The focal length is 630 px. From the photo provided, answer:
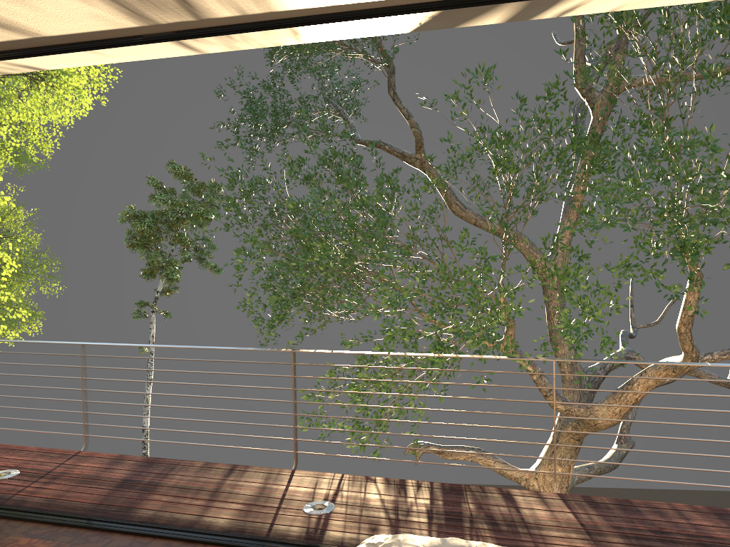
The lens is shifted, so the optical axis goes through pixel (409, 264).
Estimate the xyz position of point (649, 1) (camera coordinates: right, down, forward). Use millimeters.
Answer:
(1143, -1248, 2988)

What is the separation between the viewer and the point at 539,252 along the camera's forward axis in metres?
11.6

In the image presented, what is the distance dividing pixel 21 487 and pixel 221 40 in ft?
9.60

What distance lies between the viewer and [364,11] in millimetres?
2761

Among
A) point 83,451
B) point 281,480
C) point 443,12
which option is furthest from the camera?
point 83,451

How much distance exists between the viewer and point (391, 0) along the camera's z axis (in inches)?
103

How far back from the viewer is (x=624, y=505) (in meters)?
3.44

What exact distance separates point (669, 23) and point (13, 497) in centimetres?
614

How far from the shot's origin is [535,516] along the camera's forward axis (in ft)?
10.9

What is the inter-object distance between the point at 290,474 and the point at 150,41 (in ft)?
8.63

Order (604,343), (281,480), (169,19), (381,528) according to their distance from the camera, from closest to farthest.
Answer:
(169,19) < (381,528) < (281,480) < (604,343)

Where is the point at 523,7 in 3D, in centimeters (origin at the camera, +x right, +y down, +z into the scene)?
(54, -120, 295)

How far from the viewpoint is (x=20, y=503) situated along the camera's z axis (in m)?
3.58

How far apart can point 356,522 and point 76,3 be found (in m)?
2.69

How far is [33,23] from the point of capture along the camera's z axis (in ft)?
8.86

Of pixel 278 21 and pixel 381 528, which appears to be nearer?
pixel 278 21

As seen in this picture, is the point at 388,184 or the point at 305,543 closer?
the point at 305,543

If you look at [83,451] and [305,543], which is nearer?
[305,543]

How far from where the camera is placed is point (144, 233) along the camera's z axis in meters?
22.7

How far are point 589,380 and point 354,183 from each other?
20.8 feet

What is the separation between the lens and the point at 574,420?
35.6 feet

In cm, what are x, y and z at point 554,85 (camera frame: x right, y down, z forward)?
(156, -191, 675)

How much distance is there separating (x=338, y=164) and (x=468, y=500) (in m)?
6.78
